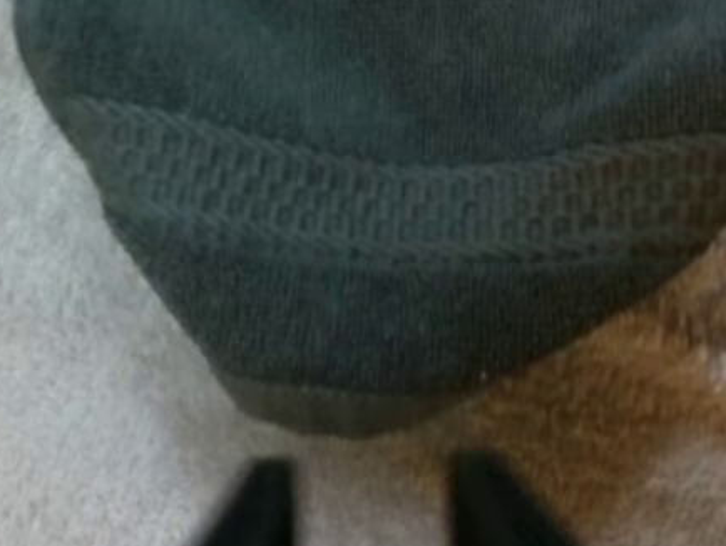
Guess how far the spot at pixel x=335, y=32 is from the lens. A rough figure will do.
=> I'd say 22 cm.
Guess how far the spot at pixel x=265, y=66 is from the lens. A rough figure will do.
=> I'd say 22 cm.
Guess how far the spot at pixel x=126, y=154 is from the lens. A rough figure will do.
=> I'd say 16 cm.
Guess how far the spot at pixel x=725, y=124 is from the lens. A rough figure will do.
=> I'd say 20 cm.
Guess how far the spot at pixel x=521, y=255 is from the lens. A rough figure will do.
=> I'd say 15 cm.
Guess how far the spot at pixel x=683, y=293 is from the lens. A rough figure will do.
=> I'd say 23 cm.
